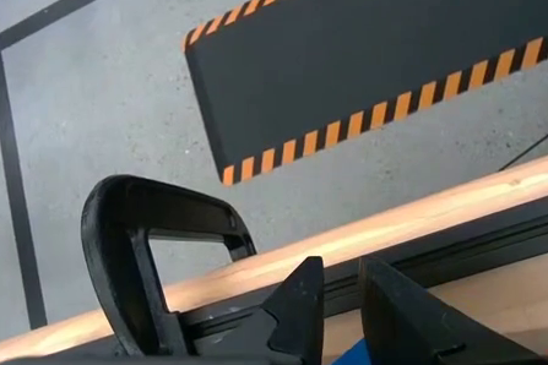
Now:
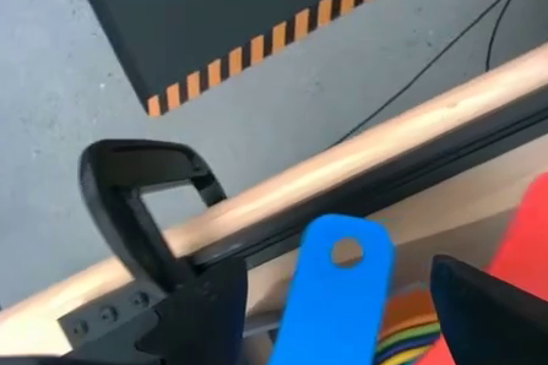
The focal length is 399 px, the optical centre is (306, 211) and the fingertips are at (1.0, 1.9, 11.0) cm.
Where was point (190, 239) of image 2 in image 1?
[193, 294]
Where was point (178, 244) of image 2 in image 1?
[175, 297]
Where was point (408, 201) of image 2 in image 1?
[444, 288]
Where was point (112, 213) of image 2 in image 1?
[104, 249]
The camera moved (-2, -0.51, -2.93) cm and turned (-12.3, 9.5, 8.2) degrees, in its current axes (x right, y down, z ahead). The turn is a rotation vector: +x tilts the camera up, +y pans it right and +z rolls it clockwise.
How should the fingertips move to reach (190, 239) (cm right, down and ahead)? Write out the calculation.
Match in image 1: (193, 294)
Lens distortion: small
Without the rotation = (193, 294) rotated by (12.3, -9.5, -8.2) degrees = (129, 230)
Parallax in x = 129 - 190 = -61 px
Pixels from centre = 129 - 306 = -177 px
Depth = (focal length · move right - pixels from centre · move ahead) / parallax = (399 · (-2) - (-177) · (-2.93)) / (-61) = (-798 - 518.61) / (-61) = -1316.61 / (-61) = 21.6 cm
Right of the camera = (x - centre x) · depth / focal length = (190 - 306) · 21.6 / 399 = -6.3 cm
Down from the camera = (y - centre y) · depth / focal length = (239 - 211) · 21.6 / 399 = 1.5 cm
From the fingertips = (right, down, depth) - fingertips = (-6.3, 1.5, 21.6) - (1.0, 1.9, 11.0) = (-7.3, -0.4, 10.6) cm
Between the fingers? no
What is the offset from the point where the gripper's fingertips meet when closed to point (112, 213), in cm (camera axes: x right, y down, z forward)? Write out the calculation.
Match in image 1: (104, 249)
Lens distortion: small
Without the rotation = (104, 249) rotated by (12.3, -9.5, -8.2) degrees = (16, 199)
Parallax in x = 16 - 112 = -96 px
Pixels from centre = 16 - 306 = -290 px
Depth = (focal length · move right - pixels from centre · move ahead) / parallax = (399 · (-2) - (-290) · (-2.93)) / (-96) = (-798 - 849.7) / (-96) = -1647.7 / (-96) = 17.2 cm
Right of the camera = (x - centre x) · depth / focal length = (112 - 306) · 17.2 / 399 = -8.4 cm
Down from the camera = (y - centre y) · depth / focal length = (213 - 211) · 17.2 / 399 = 0.1 cm
From the fingertips = (right, down, depth) - fingertips = (-8.4, 0.1, 17.2) - (1.0, 1.9, 11.0) = (-9.4, -1.8, 6.2) cm
Between the fingers? no
